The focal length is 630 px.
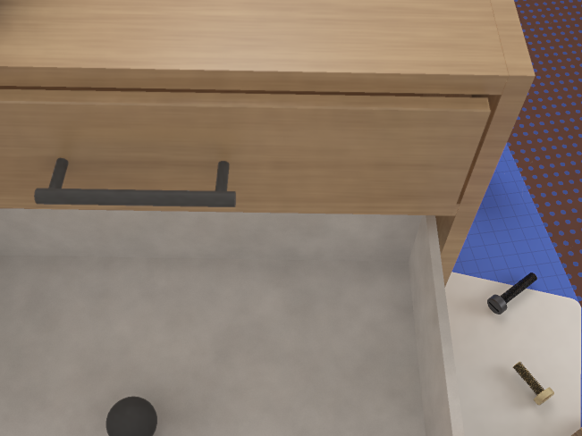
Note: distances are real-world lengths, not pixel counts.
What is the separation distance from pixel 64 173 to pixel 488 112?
28.2 cm

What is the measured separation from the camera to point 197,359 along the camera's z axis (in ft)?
1.810

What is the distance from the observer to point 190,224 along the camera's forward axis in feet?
1.849

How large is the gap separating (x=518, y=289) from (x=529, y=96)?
172.0 cm

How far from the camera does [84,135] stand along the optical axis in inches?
16.32

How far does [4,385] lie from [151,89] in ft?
0.933

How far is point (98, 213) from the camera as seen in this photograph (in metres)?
0.553

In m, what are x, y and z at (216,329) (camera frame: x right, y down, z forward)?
(-0.067, 0.101, 0.568)

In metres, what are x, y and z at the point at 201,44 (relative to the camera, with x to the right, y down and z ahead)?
(-0.056, -0.109, 0.395)

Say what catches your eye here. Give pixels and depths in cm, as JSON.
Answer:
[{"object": "bolt", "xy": [505, 297], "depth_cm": 73.7}, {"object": "ball", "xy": [131, 421], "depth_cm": 48.2}]

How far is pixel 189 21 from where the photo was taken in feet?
1.337

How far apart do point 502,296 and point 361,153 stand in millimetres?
401

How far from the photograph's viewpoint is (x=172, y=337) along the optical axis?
564mm

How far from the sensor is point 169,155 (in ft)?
1.407

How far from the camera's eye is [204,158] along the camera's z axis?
431 mm
